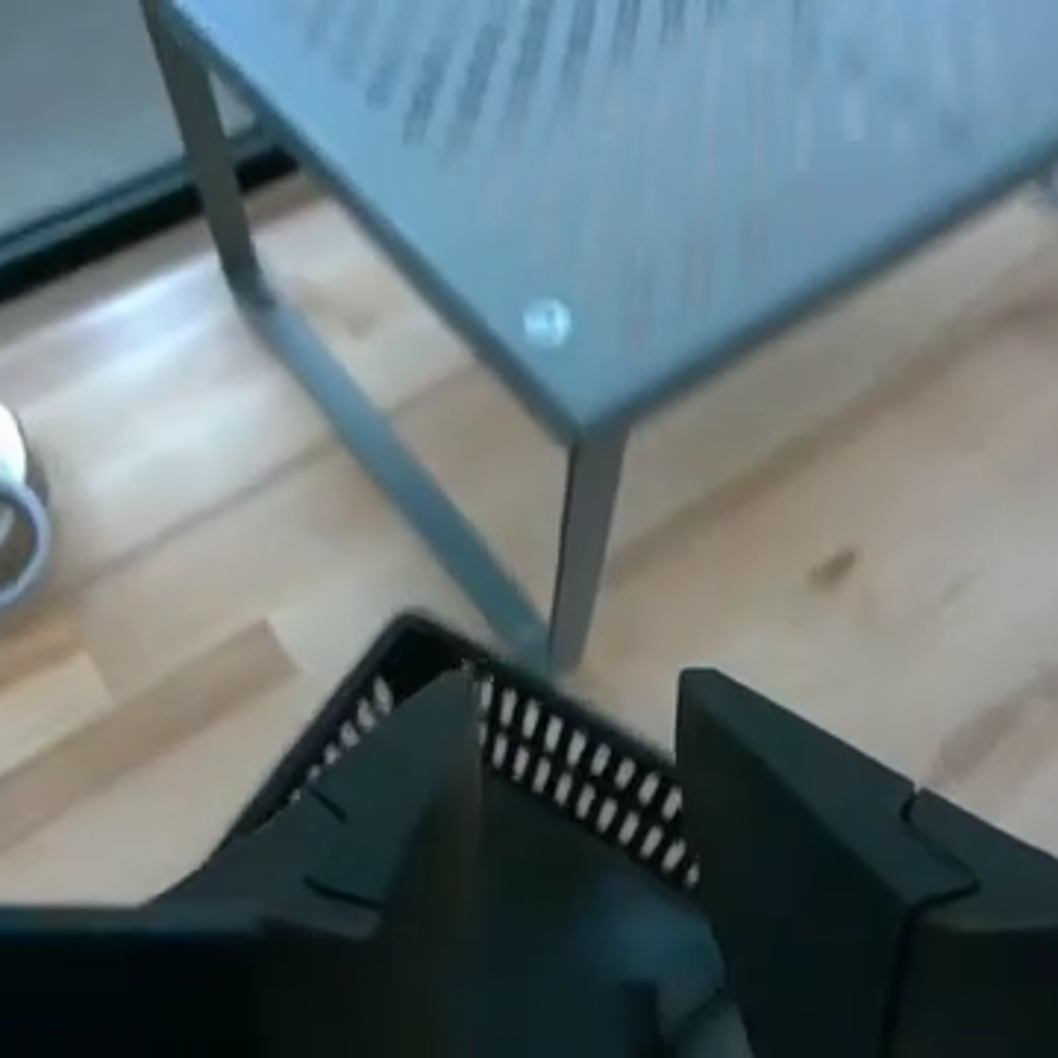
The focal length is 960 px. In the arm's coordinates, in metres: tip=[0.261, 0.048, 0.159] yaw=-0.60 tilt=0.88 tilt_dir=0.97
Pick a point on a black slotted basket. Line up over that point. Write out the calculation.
Black slotted basket: pixel (595, 936)
Spot straight below the gripper: (531, 930)
Error right in the picture ≈ 0.017 m
Error up in the picture ≈ -0.002 m
Picture right, in the arm's axes = (cos(yaw), sin(yaw)) = (cos(-0.60), sin(-0.60)) = (0.825, -0.565)
Picture up, in the arm's axes = (-sin(yaw), cos(yaw)) = (0.565, 0.825)
Move = error right × picture right + error up × picture up = 0.017 × (0.825, -0.565) + (-0.002) × (0.565, 0.825) = (0.013, -0.011) m
Target = tip + move = (0.261, 0.048) + (0.013, -0.011) = (0.274, 0.037) m
Distance to move = √(0.013² + (-0.011)²) = 0.017 m
Lined up before moving (within 0.02 m)? 0.017 < 0.02, so yes
